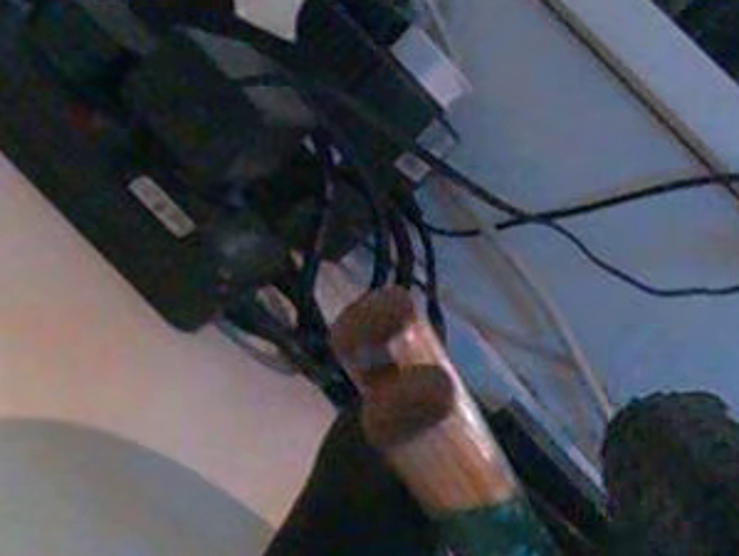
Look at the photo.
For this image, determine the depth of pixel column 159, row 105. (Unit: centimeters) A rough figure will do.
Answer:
33 centimeters.
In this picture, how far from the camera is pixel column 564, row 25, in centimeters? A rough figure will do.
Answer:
59 centimeters.
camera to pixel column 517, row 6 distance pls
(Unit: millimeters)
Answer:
599 millimeters.
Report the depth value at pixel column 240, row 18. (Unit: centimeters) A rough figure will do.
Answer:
49 centimeters.
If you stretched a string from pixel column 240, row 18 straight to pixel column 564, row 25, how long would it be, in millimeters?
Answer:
203 millimeters.
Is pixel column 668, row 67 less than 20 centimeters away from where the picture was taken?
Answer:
Nope.
